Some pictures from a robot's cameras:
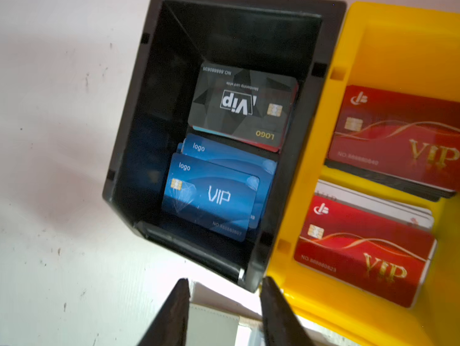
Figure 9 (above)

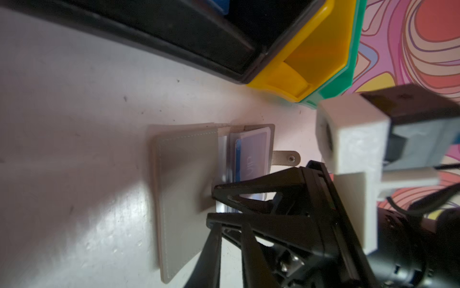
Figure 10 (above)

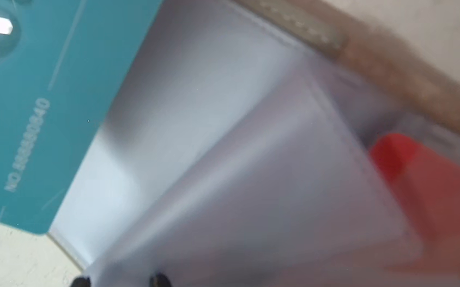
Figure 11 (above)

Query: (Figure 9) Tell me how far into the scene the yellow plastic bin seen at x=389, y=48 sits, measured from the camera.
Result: Approximately 11.3 cm.
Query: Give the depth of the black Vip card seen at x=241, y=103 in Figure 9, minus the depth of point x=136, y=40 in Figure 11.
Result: 11.4 cm.
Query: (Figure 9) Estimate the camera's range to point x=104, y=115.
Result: Approximately 24.3 cm.
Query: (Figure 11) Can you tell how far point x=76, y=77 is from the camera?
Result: Approximately 6.7 cm.
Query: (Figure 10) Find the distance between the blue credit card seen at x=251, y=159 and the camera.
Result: Approximately 17.8 cm.
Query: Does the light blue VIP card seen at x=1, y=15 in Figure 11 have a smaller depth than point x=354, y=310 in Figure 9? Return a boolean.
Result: True
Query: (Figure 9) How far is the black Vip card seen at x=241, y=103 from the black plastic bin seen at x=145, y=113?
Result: Approximately 7.9 cm.
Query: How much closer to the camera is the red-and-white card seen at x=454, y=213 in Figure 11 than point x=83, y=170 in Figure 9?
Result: 16.9 cm.
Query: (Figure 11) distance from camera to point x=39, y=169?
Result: Approximately 7.8 cm.
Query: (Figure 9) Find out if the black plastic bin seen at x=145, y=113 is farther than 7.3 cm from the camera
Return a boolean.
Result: True
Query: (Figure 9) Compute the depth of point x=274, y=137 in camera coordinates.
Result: Approximately 17.3 cm.
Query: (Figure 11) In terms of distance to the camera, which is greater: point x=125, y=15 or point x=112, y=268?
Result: Point x=112, y=268.
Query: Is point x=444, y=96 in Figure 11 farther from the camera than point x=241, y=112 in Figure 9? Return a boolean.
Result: False
